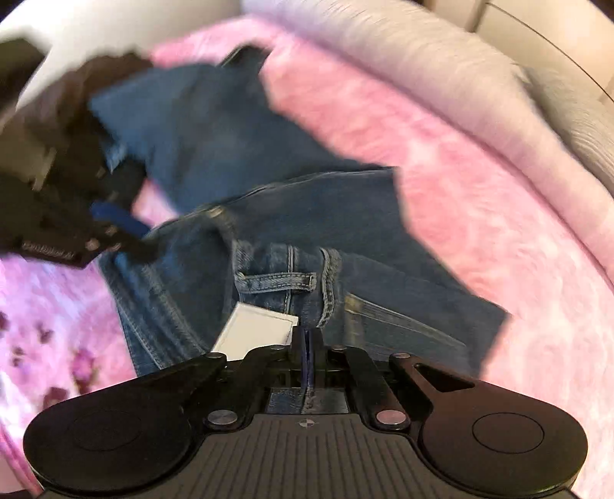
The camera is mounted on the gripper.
> Looking at this photo, what's the depth of the surface at (x=159, y=162)?
about 30.3 centimetres
> How long would a straight line from the surface at (x=468, y=152) to the fuzzy pink blanket at (x=479, y=215) be?
about 14.6 centimetres
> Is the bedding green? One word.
No
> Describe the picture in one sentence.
A black gripper is over a crumpled pair of dark blue jeans on a pink, fuzzy surface, with another black robotic device at the left.
> What's the camera's distance to the surface at (x=293, y=96)?
about 43.9 centimetres
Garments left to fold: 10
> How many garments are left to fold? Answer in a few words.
10 garments
> What's the depth to the fuzzy pink blanket at (x=479, y=215)?
about 37.8 centimetres
